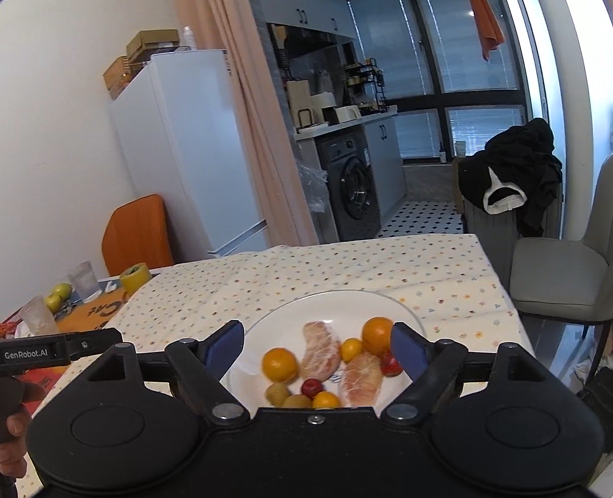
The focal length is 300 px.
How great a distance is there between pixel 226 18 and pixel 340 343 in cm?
146.7

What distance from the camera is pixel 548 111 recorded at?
1122 millimetres

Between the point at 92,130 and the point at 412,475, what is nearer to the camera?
the point at 412,475

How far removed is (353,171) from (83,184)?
1652mm

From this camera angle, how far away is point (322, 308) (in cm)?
36.9

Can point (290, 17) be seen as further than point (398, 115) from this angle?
No

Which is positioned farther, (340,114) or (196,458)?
(340,114)

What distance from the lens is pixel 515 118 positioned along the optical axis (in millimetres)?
1895

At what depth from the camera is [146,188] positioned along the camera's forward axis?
1.260m

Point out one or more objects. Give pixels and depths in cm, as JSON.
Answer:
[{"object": "white fridge", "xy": [188, 152], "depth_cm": 104.9}, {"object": "grey chair", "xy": [566, 271], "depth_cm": 69.7}, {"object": "washing machine", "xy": [355, 187], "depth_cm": 197.6}]

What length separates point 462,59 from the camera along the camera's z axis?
6.305 feet

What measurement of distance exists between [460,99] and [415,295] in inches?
99.18

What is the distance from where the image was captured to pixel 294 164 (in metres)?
1.398

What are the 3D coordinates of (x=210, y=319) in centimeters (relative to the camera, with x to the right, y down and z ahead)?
(-15.7, 11.4, 45.9)

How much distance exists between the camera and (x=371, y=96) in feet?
8.269

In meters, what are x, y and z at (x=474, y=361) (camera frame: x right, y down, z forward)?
(0.053, 0.035, 0.078)

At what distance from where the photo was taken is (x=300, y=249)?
0.618 m

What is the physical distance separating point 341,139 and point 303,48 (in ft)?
2.915
